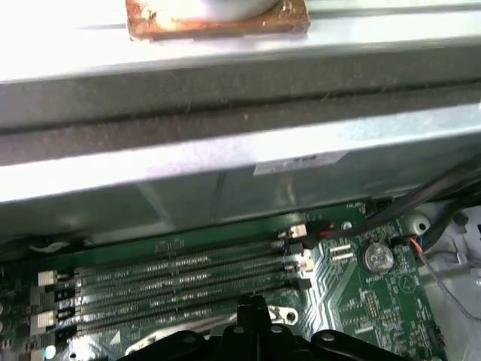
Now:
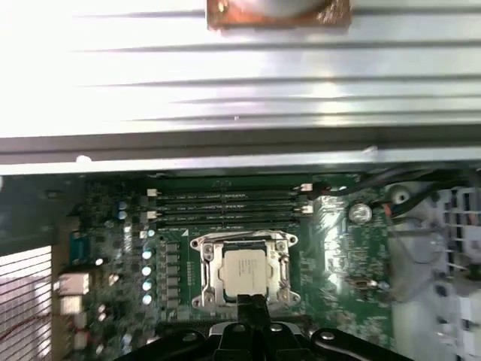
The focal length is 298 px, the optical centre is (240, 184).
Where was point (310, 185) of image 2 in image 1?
[302, 227]
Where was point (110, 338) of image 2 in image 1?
out of view
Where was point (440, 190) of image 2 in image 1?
[466, 209]
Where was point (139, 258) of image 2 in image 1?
out of view
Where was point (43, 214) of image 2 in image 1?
out of view
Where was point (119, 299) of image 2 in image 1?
out of view
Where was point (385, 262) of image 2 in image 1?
[429, 327]
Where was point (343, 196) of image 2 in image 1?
[351, 236]
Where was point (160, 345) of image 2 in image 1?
on the gripper
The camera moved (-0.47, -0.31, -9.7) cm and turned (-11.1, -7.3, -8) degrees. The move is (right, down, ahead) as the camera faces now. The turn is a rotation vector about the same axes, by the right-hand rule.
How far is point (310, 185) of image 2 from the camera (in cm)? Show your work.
In image 1: (302, 227)
Lens distortion: small
With the camera's turn undone = (302, 227) rotated by (11.1, 7.3, 8) degrees = (339, 181)
Shift in x = 339 - 310 = 29 px
Pixels from centre = 339 - 240 = 99 px
Depth = (focal length · move right - pixels from centre · move ahead) / shift = (298 · (-0.47) - 99 · (-9.7)) / 29 = (-140.06 - (-960.3)) / 29 = 820.24 / 29 = 28.3 cm
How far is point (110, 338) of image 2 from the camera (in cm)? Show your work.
In image 1: out of view, so can't triangulate
Depth ≈ 27.2 cm
